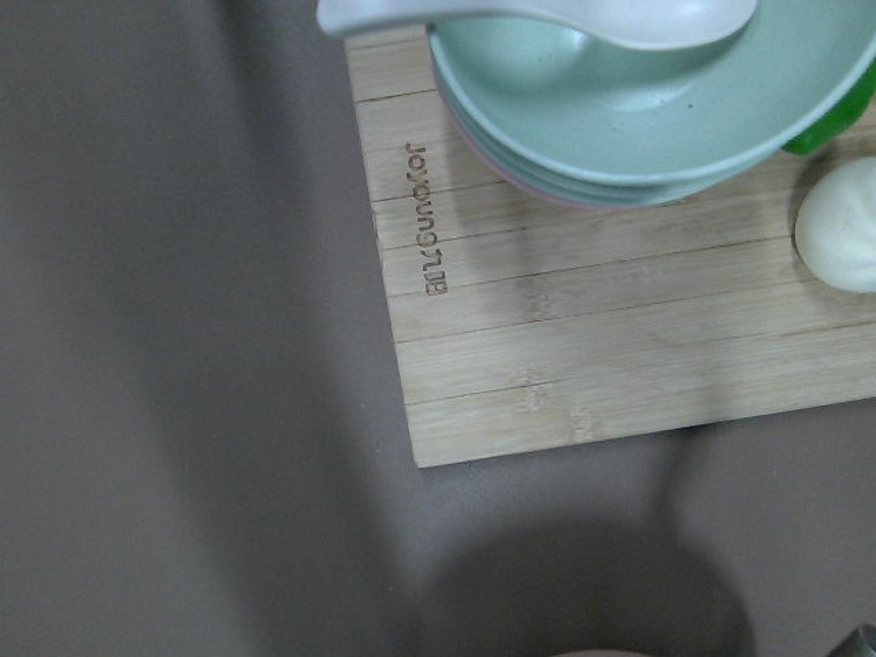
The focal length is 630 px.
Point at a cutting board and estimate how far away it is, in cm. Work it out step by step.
Position in the image: (552, 325)
Opposite edges: (380, 253), (809, 188)
Apparent size = √((809 - 380)² + (253 - 188)²) = 434 px
Physical size ≈ 20.2 cm
Distance = focal length × physical size / apparent size = 630 × 20.2 / 434 = 29.3 cm
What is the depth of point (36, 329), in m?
0.316
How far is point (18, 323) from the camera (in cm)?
31.5
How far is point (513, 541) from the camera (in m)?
0.335
